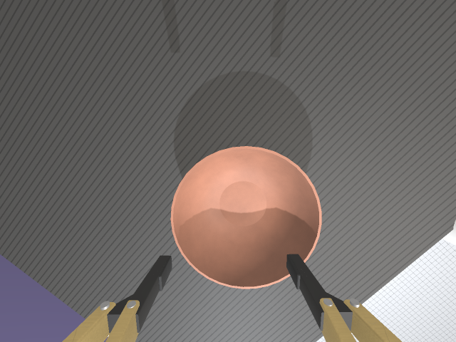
The distance separating the bowl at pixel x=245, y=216 from the fingertips is 14.9 cm.
The distance separating the spot at pixel x=454, y=214 from the fingertips is 38.1 cm.
The distance separating the spot at pixel x=75, y=149 from the fingertips is 31.3 cm.
The distance separating the spot at pixel x=59, y=89 from the fingertips is 36.2 cm.
